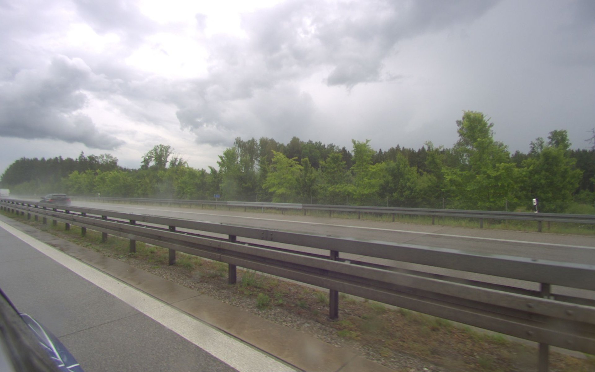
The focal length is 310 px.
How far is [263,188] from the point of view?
27.4 metres

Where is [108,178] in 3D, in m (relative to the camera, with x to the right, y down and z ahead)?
(-32.99, -1.22, 55.43)

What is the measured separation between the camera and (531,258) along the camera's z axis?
2414 millimetres

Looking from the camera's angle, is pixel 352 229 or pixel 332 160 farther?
pixel 332 160

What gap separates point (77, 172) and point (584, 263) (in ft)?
257

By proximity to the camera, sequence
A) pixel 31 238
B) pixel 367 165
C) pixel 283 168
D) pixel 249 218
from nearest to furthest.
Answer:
pixel 31 238
pixel 249 218
pixel 367 165
pixel 283 168

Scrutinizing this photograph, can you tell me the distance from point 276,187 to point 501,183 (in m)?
15.6

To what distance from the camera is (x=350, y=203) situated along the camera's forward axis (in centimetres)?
2157

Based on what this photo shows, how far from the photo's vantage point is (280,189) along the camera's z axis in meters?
25.2

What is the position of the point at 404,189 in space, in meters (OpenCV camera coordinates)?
(6.84, 0.25, 18.90)

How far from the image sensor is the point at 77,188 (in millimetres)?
62490

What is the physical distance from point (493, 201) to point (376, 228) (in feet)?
23.2

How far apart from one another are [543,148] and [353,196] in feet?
34.0

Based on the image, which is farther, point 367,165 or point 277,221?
point 367,165

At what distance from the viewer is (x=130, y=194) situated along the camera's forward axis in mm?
49372

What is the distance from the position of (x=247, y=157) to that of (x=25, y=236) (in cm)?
1998

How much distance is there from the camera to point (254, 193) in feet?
95.7

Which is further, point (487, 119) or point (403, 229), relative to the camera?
point (487, 119)

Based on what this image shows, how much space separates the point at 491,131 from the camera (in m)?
16.2

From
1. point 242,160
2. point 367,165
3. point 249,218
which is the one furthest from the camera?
point 242,160

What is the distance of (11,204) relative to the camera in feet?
68.4

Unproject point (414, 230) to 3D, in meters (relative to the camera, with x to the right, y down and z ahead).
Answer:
(5.00, 1.81, 12.72)

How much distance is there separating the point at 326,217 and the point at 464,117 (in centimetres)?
939
